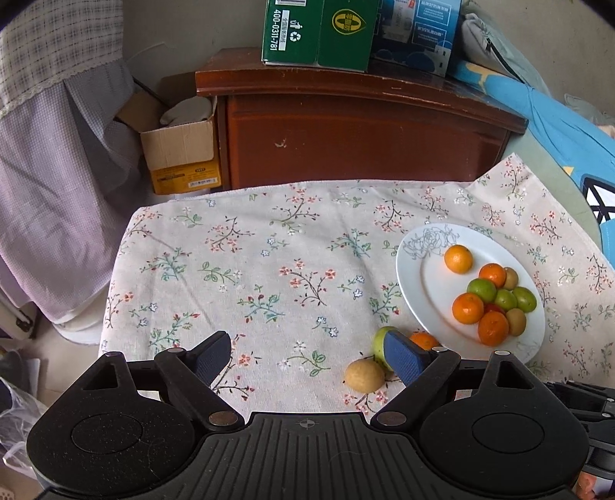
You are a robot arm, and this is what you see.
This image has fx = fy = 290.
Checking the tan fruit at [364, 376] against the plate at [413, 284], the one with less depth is the tan fruit.
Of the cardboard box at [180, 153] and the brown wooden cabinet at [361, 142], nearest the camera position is the brown wooden cabinet.
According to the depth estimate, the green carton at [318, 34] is 21.9 cm from the camera.
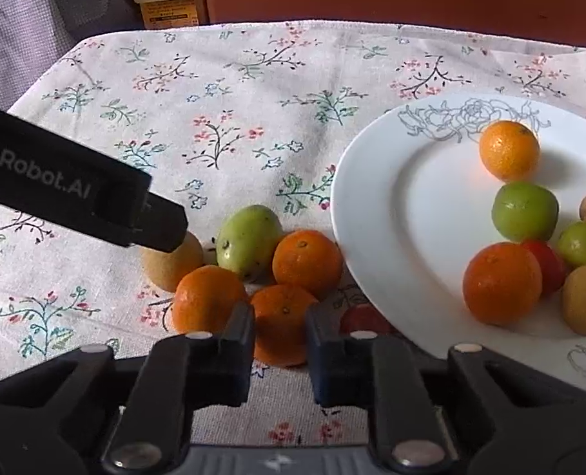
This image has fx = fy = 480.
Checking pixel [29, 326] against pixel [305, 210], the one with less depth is pixel [29, 326].
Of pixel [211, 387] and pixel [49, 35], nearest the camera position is pixel [211, 387].
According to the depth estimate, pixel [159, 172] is 26.9 cm from the camera.
